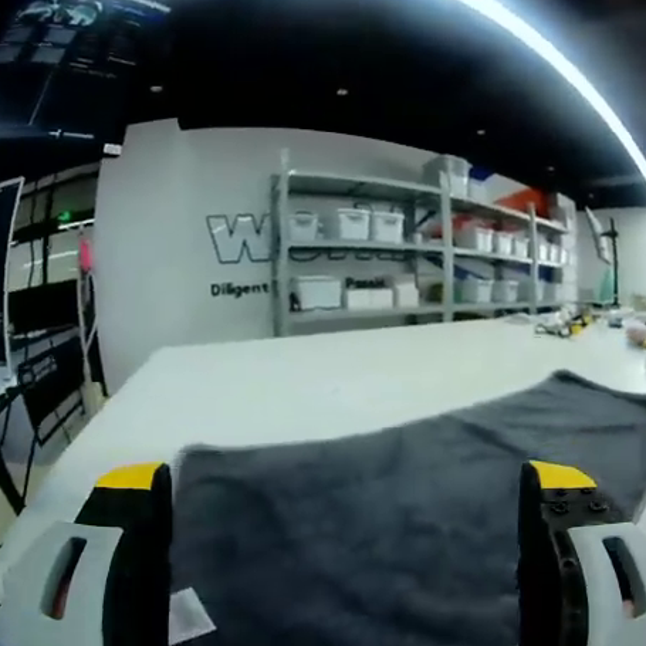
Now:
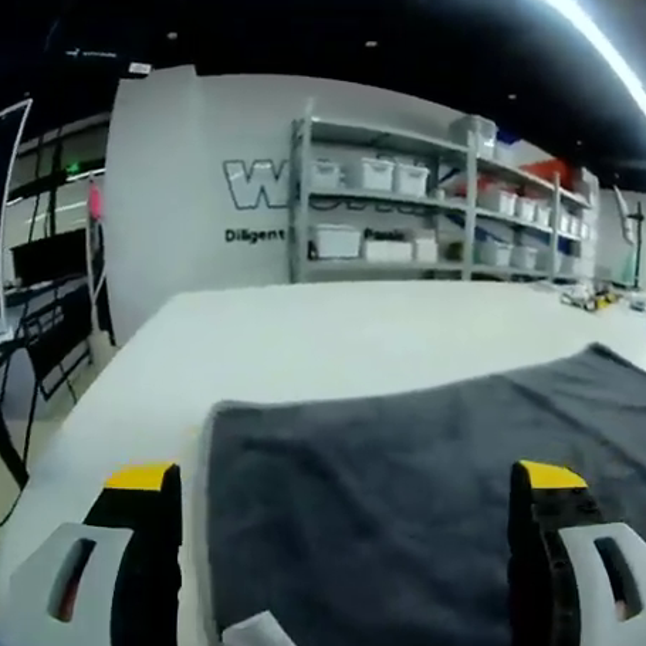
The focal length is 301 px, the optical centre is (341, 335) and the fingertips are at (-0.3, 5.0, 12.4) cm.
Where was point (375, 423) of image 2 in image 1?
[320, 463]
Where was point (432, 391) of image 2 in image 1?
[376, 433]
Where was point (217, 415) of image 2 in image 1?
[186, 456]
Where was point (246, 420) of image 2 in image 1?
[210, 460]
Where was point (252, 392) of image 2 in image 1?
[220, 437]
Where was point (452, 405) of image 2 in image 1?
[396, 444]
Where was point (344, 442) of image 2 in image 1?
[289, 478]
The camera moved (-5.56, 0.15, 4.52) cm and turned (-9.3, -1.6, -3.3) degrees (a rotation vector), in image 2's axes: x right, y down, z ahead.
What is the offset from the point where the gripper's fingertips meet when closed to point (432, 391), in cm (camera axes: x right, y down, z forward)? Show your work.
In image 1: (376, 433)
Lens distortion: small
With the camera's turn undone = (376, 433) rotated by (9.3, 1.6, 3.3) degrees = (379, 383)
Parallax in x = 379 − 432 = -53 px
Pixels from centre = 379 − 341 = 38 px
Depth = (focal length × move right − pixels from centre × move ahead) ÷ parallax = (301 × (-5.56) − 38 × 4.52) ÷ (-53) = (-1673.56 − 171.76) ÷ (-53) = -1845.32 ÷ (-53) = 34.8 cm
Right of the camera ≈ 11.0 cm
Down from the camera ≈ 6.7 cm
Offset = (right, down, depth) − fingertips = (11.0, 6.7, 34.8) − (-0.3, 5.0, 12.4) = (11.3, 1.7, 22.4) cm
Between the fingers? no
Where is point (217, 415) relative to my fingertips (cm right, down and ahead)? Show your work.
In image 1: (186, 456)
Lens distortion: too large to triangulate
Depth ≈ 27.8 cm
Right of the camera ≈ -12.5 cm
Down from the camera ≈ 8.1 cm
Offset = (right, down, depth) − fingertips = (-12.5, 8.1, 27.8) − (-0.3, 5.0, 12.4) = (-12.2, 3.1, 15.4) cm
Between the fingers? no
